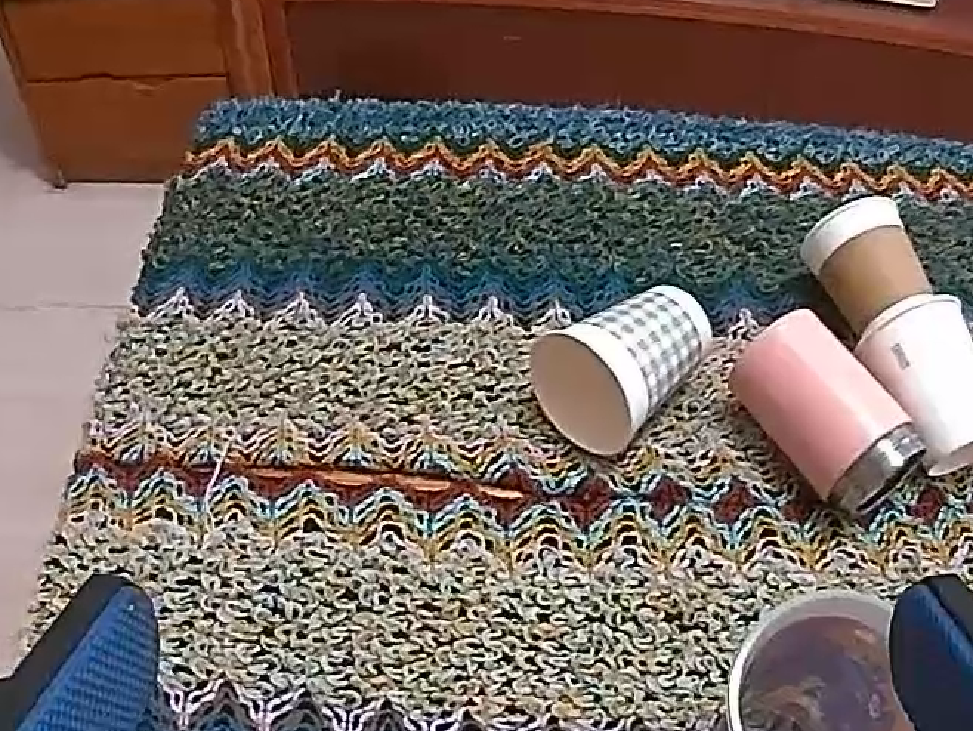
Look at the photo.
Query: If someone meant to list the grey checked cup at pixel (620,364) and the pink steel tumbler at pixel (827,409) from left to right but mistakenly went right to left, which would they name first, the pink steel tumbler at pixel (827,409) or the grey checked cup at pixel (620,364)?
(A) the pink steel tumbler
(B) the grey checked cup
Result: A
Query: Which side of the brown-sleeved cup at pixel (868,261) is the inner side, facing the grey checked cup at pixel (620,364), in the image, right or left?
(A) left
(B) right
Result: A
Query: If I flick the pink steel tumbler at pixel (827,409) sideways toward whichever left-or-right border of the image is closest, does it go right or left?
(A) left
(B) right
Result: B
